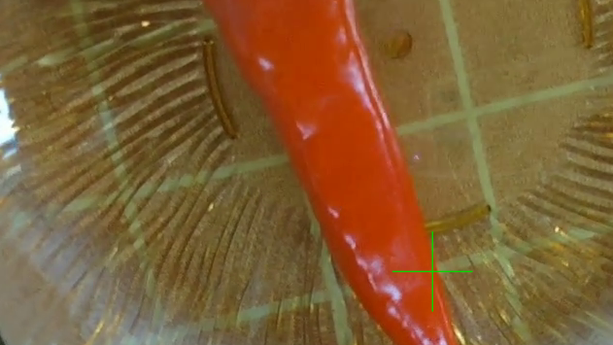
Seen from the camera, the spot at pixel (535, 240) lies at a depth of 23.7 cm.
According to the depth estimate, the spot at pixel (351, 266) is 21.7 cm from the camera.
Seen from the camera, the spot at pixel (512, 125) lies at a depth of 23.7 cm.
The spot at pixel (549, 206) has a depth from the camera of 23.7 cm.
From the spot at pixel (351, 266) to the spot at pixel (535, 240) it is 5.6 cm.
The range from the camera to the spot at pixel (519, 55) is 23.6 cm.
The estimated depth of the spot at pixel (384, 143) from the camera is 21.2 cm.
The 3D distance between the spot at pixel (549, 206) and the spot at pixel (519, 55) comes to 4.2 cm.
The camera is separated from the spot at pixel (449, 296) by 23.8 cm.
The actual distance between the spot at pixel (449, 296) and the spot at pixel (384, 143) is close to 5.3 cm.
